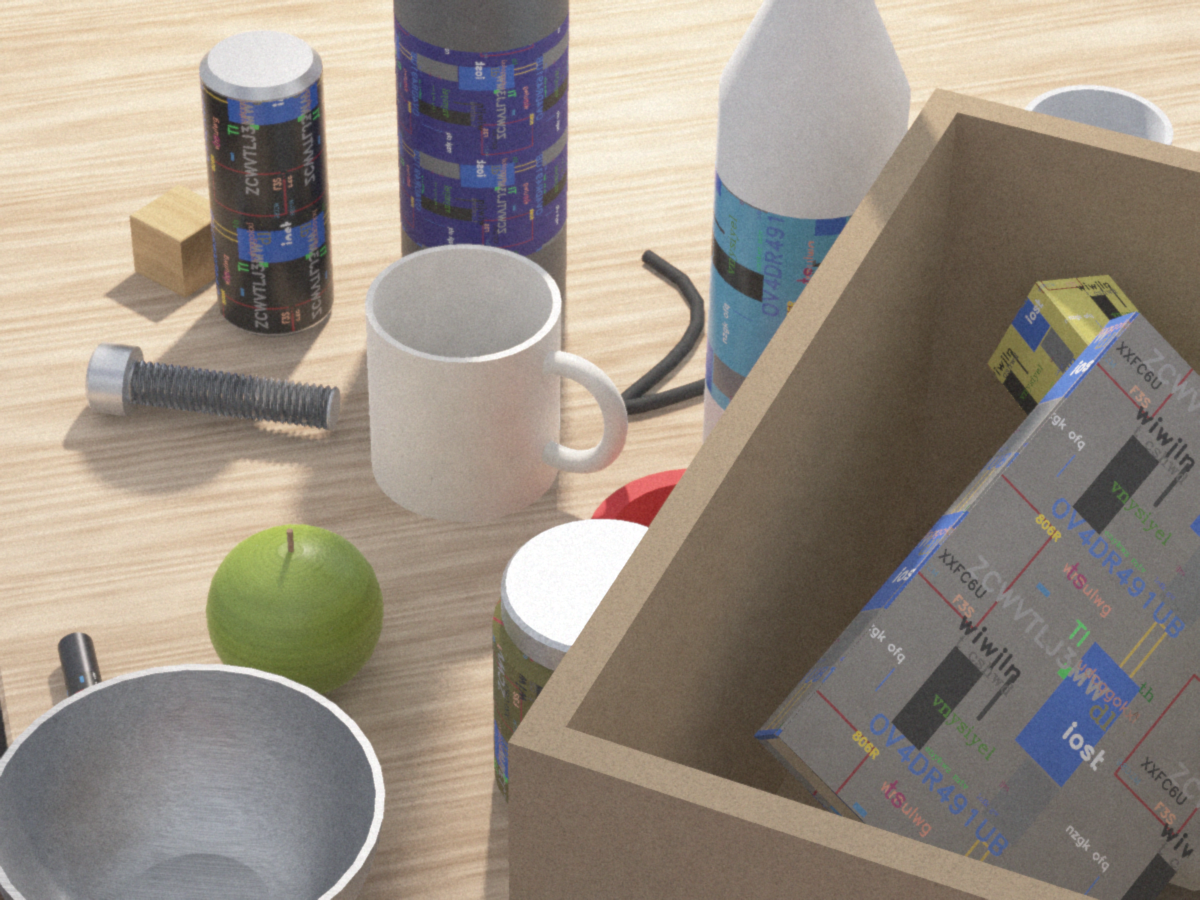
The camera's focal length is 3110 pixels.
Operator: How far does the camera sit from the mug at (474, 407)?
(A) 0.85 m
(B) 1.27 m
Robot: (B)
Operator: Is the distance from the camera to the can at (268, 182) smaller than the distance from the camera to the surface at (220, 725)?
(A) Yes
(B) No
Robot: (B)
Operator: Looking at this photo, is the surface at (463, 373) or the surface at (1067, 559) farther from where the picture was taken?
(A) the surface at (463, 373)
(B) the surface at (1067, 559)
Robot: (A)
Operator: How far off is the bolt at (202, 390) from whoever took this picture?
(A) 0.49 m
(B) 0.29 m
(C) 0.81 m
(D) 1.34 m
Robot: (D)
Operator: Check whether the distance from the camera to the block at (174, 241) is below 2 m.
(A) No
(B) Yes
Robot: (B)
